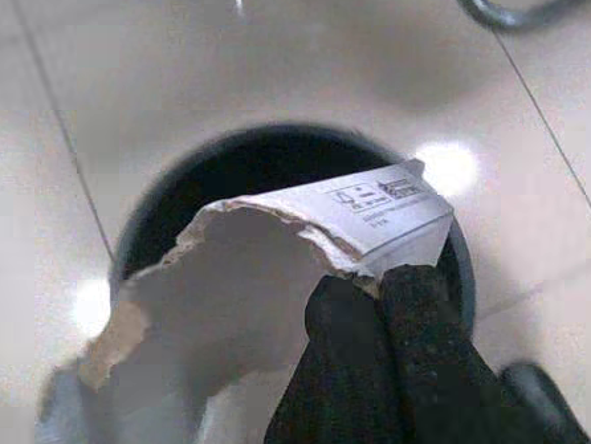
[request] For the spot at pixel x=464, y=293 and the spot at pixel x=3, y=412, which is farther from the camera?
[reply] spot at pixel x=3, y=412
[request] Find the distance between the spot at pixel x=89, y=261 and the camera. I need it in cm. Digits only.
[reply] 63.7
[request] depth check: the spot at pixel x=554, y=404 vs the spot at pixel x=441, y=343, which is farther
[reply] spot at pixel x=554, y=404
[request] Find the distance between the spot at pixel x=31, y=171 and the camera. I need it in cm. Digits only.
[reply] 66.8
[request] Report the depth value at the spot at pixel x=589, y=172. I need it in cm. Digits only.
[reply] 64.0
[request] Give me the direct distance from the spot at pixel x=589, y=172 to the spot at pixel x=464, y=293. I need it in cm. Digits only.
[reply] 39.0
